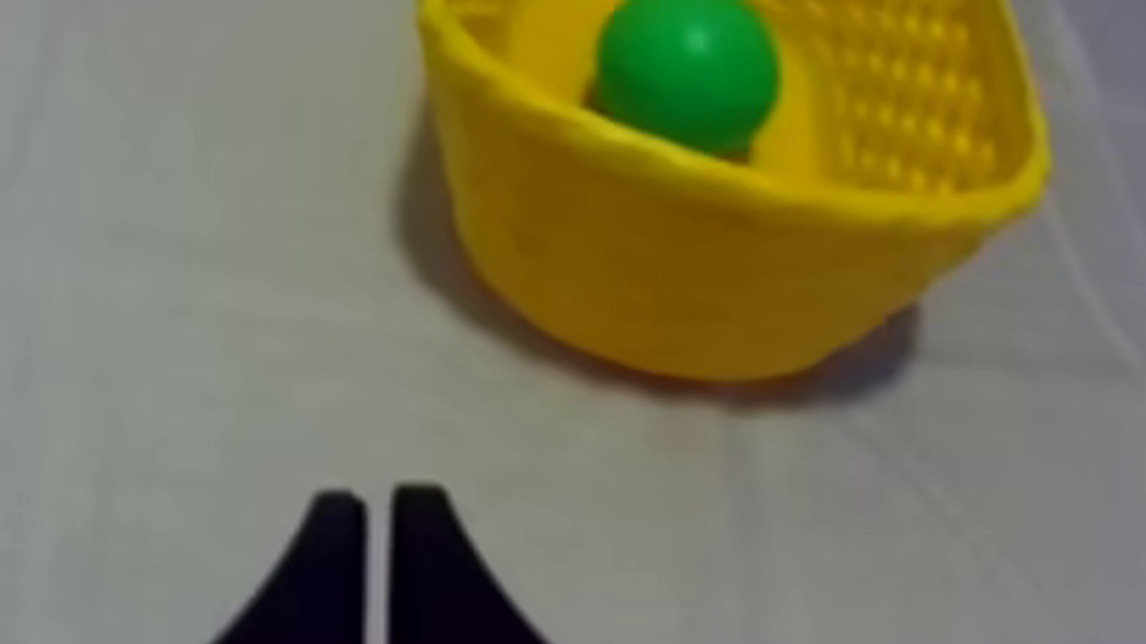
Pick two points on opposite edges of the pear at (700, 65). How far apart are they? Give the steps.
Real span: about 5.8 cm
Endpoints: (602, 28), (778, 94)
Span in pixels = sqrt((778 - 602)^2 + (94 - 28)^2) = 188 px
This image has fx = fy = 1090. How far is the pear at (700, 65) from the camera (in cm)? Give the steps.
Depth = focal length * real span / span in pixels = 1090 * 5.8 / 188 = 33.6 cm
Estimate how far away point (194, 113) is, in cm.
35.7
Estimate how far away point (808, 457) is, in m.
0.31
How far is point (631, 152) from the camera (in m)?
0.24
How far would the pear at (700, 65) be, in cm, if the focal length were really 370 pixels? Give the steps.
Depth = focal length * real span / span in pixels = 370 * 5.8 / 188 = 11.4 cm
